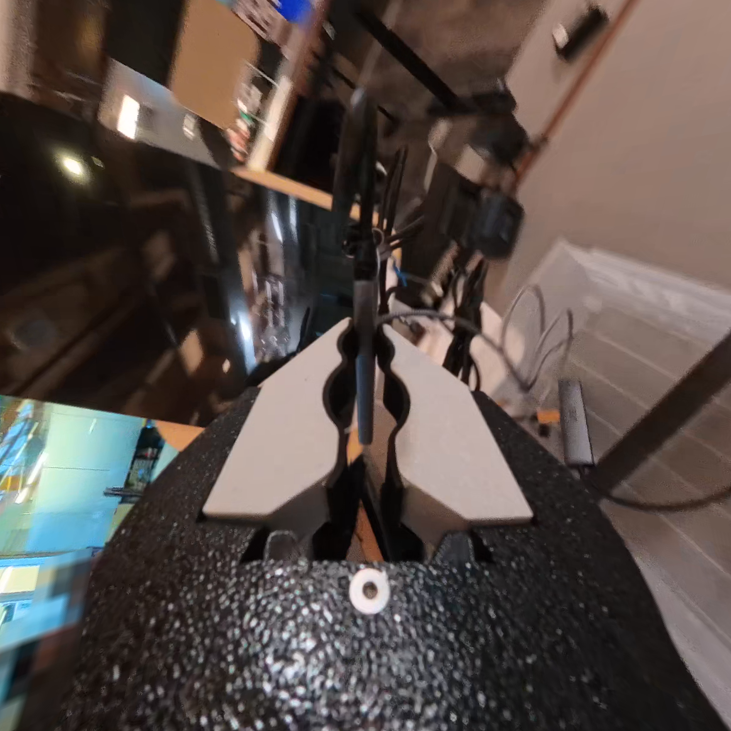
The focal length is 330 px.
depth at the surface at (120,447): 425.7 cm.
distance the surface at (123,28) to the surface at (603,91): 137.5 cm.
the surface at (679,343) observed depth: 30.6 cm.
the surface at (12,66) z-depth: 241.3 cm.
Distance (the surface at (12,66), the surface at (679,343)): 418.8 cm.
